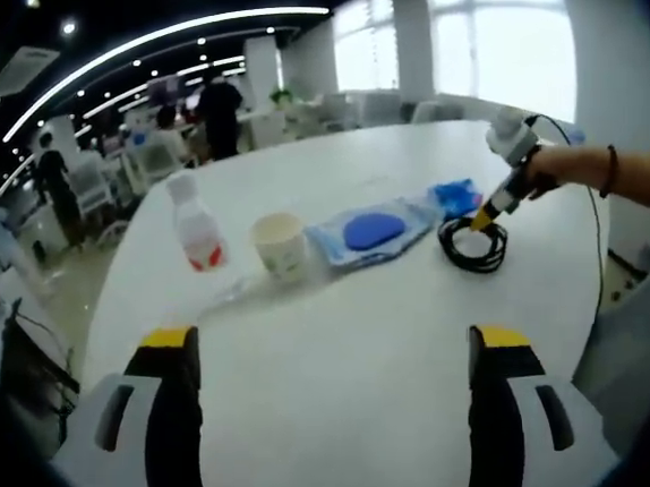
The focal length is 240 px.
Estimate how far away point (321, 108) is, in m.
2.910
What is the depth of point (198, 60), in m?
4.297
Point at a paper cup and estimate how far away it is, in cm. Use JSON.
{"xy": [281, 245], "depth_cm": 26.8}
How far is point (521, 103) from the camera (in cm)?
153.2
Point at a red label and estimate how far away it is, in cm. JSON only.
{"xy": [206, 258], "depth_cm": 24.6}
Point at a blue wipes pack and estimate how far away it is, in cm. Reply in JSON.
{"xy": [454, 197], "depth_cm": 44.6}
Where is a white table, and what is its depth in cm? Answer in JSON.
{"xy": [345, 415], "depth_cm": 16.5}
